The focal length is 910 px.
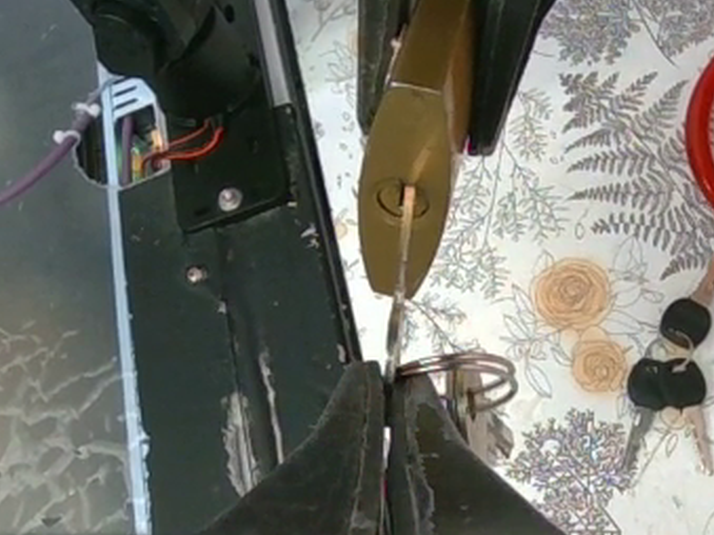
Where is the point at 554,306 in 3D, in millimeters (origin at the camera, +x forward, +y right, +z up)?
(462, 102, -20)

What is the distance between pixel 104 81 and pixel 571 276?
1.167 ft

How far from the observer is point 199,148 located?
566 millimetres

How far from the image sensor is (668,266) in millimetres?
451

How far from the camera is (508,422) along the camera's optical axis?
44.3 centimetres

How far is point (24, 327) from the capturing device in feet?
1.839

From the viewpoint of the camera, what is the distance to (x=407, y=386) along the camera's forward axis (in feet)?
0.424

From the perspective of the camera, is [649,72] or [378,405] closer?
[378,405]

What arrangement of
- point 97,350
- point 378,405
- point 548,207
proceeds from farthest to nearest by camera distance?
1. point 97,350
2. point 548,207
3. point 378,405

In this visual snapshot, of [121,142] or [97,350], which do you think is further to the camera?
[121,142]

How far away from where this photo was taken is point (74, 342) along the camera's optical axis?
544 millimetres

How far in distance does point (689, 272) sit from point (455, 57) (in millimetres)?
331

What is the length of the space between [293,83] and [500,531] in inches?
20.85

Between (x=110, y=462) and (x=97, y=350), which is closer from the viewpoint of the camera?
(x=110, y=462)

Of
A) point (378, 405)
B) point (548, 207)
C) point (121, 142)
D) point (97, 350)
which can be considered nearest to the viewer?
point (378, 405)

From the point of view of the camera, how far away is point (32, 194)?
60.7cm

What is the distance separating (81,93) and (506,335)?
352mm

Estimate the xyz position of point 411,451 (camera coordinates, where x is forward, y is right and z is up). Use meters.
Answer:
(0.103, 0.006, -0.021)

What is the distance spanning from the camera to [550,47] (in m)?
0.531

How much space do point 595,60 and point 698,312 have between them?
168 millimetres

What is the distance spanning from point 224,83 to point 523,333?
23.9 cm

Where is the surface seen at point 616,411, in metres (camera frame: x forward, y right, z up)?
(0.429, 0.124, -0.069)

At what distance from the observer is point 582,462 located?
0.424 m
